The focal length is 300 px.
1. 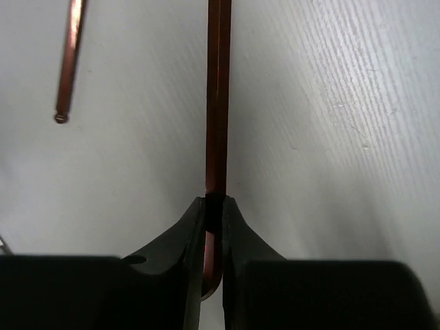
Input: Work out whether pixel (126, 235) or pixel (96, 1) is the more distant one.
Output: pixel (126, 235)
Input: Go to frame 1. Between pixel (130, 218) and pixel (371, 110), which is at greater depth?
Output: pixel (130, 218)
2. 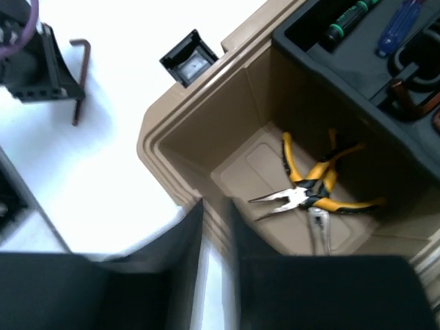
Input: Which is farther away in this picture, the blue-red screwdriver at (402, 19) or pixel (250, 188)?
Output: pixel (250, 188)
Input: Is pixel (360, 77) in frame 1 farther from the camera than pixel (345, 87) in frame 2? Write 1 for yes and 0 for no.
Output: 0
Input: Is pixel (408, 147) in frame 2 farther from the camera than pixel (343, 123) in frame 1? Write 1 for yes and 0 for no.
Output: 1
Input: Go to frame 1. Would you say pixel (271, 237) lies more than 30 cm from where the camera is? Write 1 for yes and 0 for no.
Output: 0
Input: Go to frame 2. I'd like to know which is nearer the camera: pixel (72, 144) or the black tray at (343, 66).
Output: black tray at (343, 66)
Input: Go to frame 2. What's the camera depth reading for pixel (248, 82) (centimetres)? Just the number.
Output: 29.0
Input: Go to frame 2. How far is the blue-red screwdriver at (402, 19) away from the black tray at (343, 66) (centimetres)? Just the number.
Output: 6.6
